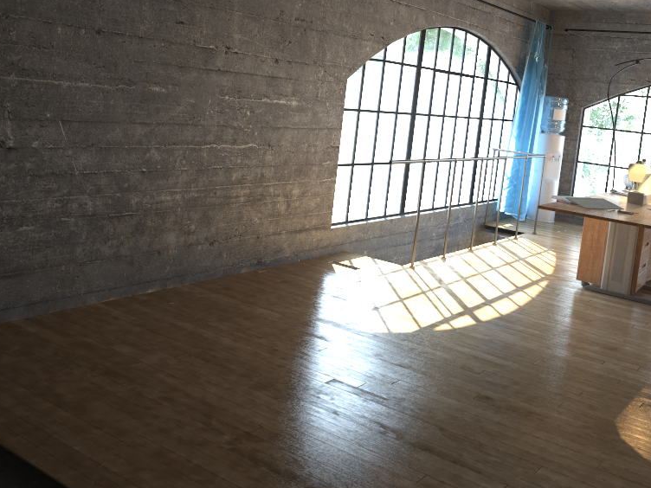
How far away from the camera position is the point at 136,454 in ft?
8.76

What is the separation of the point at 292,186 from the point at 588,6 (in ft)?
16.2

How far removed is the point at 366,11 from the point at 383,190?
15287mm

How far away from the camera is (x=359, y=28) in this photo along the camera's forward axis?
227 inches

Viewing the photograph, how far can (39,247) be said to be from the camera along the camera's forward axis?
3.80 metres

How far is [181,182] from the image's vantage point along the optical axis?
14.9 feet

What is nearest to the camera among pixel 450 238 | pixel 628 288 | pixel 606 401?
pixel 606 401

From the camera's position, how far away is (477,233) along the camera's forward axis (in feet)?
27.7

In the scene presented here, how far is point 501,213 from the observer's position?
8.98m

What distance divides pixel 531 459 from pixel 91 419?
1.64 meters

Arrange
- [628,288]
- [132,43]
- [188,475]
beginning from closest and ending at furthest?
1. [188,475]
2. [132,43]
3. [628,288]

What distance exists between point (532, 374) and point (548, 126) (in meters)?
5.65

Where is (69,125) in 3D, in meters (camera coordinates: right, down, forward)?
(-1.29, -0.60, 3.77)

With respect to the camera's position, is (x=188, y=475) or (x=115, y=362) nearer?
(x=188, y=475)

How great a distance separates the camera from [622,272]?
574 cm

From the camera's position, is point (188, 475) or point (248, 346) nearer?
point (188, 475)

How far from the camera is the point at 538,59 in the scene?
27.9 ft

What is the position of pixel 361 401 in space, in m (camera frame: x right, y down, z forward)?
(0.15, 0.66, 3.34)

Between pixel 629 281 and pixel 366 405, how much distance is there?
3.17 m

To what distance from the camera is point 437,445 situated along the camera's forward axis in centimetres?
303

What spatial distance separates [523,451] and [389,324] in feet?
4.80

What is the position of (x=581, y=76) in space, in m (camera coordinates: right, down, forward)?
(3.03, -1.98, 9.01)

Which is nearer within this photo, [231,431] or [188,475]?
[188,475]
